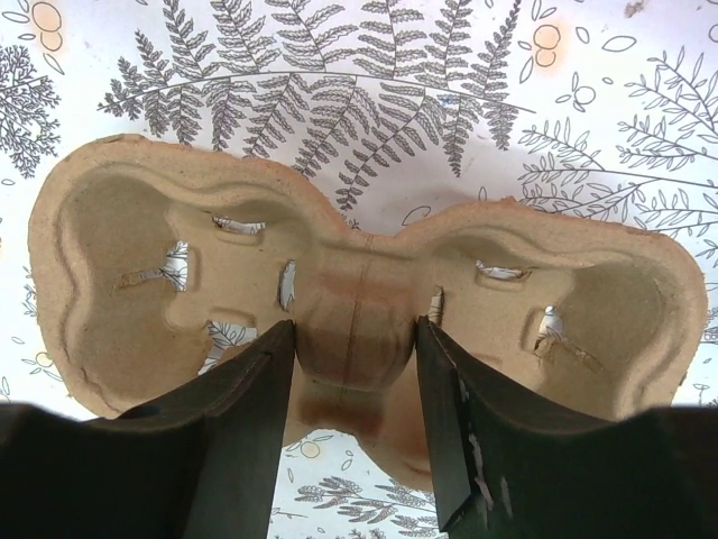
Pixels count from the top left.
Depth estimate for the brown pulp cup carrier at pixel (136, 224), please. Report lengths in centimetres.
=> 16.2 centimetres
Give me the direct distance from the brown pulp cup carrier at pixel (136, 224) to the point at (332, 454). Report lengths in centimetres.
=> 13.3 centimetres
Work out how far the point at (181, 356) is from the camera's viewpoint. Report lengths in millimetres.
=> 184 millimetres
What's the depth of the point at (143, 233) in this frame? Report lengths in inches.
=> 6.6 inches
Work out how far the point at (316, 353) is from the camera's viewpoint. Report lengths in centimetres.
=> 14.1 centimetres
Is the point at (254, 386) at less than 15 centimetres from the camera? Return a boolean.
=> true
